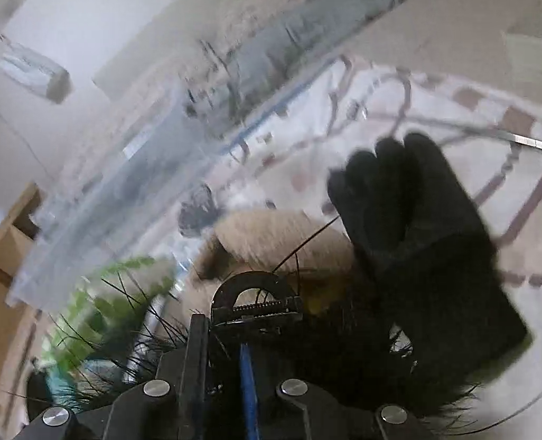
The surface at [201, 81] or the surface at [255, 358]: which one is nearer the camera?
Of the surface at [201, 81] and the surface at [255, 358], the lower depth value goes to the surface at [255, 358].

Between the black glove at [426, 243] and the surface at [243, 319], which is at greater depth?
Of the black glove at [426, 243] and the surface at [243, 319], the more remote from the camera is the black glove at [426, 243].

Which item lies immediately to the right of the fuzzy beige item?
A black glove

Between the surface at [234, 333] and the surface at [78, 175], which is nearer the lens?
Of the surface at [78, 175] and the surface at [234, 333], the shallower in depth is the surface at [234, 333].

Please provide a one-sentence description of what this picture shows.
A close-up view from a gripper shows a black glove, a fuzzy beige item, a green and white package and translucent plastic on a patterned white cloth, with dark bristles and gripper parts in the foreground.

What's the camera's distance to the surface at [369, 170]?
From where the picture was taken, the surface at [369, 170] is about 328 mm away.

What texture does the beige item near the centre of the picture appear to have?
A soft, fuzzy texture

